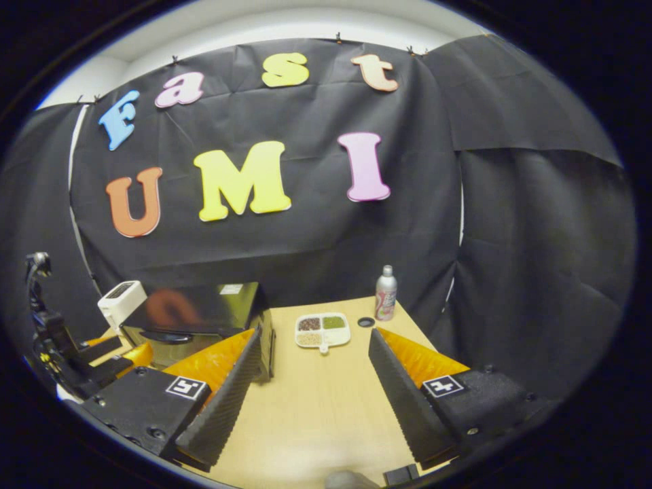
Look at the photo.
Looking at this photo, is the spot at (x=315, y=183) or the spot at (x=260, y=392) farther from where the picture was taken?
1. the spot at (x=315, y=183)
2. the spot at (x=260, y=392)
1
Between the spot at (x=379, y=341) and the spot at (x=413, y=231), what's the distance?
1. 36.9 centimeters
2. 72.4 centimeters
2
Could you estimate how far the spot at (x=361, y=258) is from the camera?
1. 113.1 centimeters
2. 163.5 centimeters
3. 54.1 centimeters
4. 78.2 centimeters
4
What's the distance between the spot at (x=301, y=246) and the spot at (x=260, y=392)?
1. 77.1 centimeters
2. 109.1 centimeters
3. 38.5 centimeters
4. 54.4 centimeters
4
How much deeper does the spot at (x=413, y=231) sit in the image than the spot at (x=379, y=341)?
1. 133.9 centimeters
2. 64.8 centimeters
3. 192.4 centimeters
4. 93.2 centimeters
2
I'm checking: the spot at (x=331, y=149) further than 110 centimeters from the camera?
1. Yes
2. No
2
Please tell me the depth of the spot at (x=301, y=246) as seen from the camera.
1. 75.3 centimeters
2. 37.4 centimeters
1
